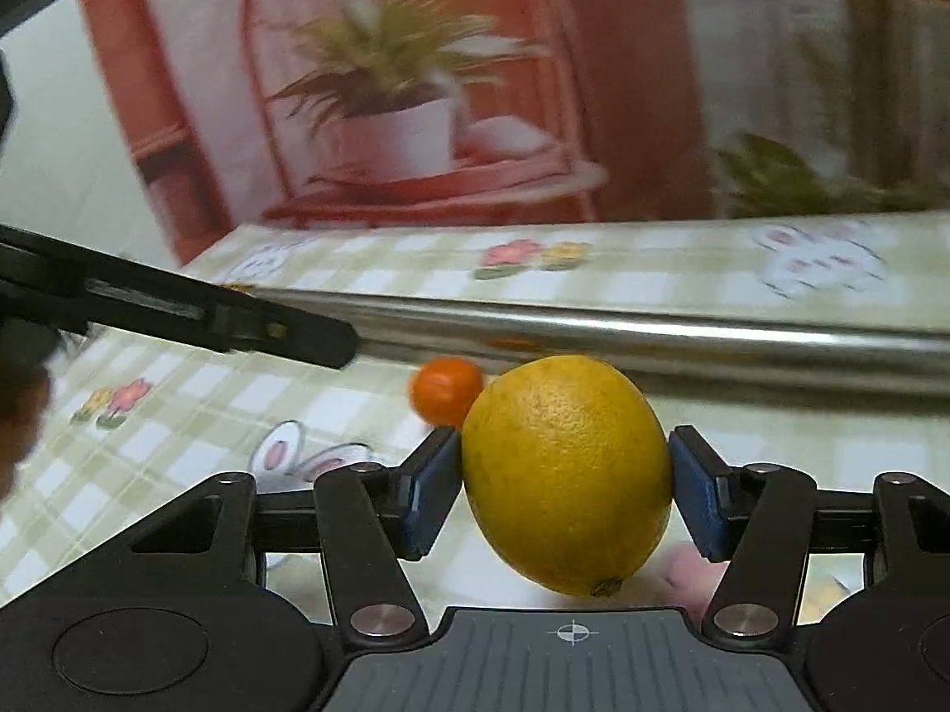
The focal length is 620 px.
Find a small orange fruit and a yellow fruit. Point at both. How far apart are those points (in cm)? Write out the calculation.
Small orange fruit: at (444, 386), depth ≈ 27.0 cm
Yellow fruit: at (563, 449), depth ≈ 12.3 cm
Difference across the image ≈ 5.5 cm
Depth difference = 27.0 - 12.3 = 14.7 cm
Distance = sqrt(difference across the image^2 + depth difference^2) = sqrt(5.5^2 + 14.7^2) = 15.7 cm
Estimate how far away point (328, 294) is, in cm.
36.5
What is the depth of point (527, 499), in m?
0.12
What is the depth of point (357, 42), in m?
0.60
